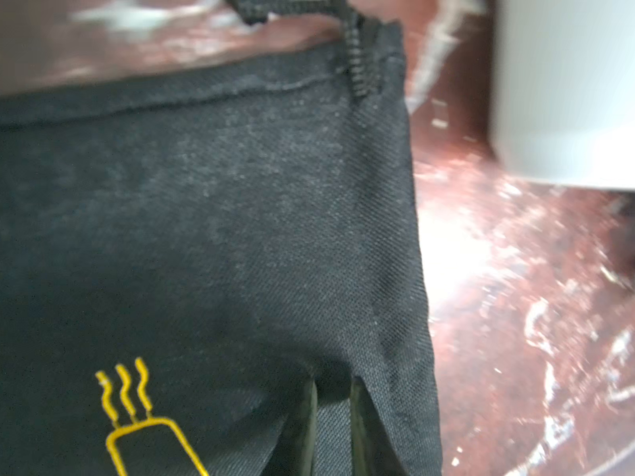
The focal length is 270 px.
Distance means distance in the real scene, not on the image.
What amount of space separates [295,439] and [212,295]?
4.2 cm

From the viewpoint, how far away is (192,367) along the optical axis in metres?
0.083

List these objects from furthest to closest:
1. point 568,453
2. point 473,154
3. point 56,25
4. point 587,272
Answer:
point 568,453
point 587,272
point 473,154
point 56,25

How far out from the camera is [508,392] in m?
0.119

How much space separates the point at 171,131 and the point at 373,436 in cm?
8.8

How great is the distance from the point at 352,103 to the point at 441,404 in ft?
0.389

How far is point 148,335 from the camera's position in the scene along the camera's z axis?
7.9 centimetres

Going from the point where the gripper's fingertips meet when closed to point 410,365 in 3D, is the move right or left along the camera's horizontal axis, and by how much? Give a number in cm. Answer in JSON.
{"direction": "right", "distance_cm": 2.8}

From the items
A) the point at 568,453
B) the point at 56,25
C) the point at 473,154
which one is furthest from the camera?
the point at 568,453

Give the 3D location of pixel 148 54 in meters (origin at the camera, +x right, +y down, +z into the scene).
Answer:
(-0.041, -0.042, 0.068)

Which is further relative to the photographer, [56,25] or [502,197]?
[502,197]

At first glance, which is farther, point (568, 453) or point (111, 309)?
point (568, 453)

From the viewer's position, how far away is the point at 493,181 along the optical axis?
9.3 centimetres

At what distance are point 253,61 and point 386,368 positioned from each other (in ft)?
0.322

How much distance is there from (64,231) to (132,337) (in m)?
0.031

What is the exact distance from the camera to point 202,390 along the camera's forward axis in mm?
85

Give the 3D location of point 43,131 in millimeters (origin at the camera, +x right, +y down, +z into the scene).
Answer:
(-64, -23, 66)

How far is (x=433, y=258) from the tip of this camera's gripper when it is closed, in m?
0.057

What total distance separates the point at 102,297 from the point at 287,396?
0.061 m

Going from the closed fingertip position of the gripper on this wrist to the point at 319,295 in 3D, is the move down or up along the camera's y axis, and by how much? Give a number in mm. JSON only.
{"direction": "up", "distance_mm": 33}

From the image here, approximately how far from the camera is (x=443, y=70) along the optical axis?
3.18 inches

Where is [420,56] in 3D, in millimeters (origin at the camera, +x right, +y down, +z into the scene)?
(31, -51, 79)

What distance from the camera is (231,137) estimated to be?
0.071 meters

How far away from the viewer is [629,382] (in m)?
0.135

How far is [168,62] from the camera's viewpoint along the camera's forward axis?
0.226 feet

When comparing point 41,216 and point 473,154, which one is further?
point 473,154

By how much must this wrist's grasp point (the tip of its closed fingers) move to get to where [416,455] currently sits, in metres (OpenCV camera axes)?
(0.035, 0.034, 0.012)
